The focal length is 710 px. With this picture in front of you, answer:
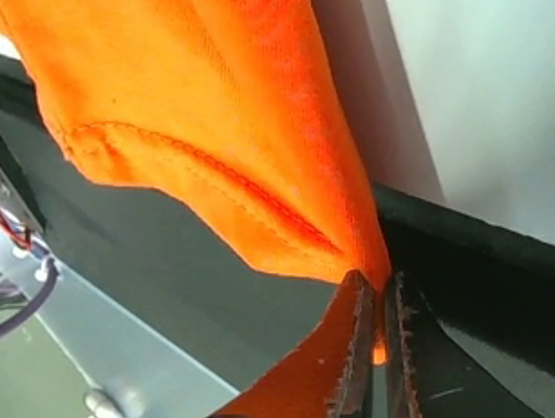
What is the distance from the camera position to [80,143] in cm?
24.1

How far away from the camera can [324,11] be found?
142 mm

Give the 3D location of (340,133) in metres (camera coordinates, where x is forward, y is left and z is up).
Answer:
(0.144, -0.013, 0.015)

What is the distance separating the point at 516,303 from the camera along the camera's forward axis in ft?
0.466

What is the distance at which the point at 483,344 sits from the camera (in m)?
0.154

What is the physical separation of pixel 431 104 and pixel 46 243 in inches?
13.25

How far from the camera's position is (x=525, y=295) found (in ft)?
0.459

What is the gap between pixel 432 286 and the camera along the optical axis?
0.160 meters

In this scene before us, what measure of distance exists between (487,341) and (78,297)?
34.0 cm

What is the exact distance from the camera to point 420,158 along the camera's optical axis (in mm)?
140

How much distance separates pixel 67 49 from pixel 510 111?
0.472 ft

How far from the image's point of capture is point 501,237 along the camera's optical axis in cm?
13.6

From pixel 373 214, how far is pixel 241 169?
47 millimetres

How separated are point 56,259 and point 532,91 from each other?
0.359 m

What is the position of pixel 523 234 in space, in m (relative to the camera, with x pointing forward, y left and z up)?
(0.130, -0.047, -0.005)

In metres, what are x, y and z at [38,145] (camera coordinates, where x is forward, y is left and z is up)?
(0.315, 0.100, 0.025)

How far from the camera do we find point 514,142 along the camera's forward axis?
0.119 m
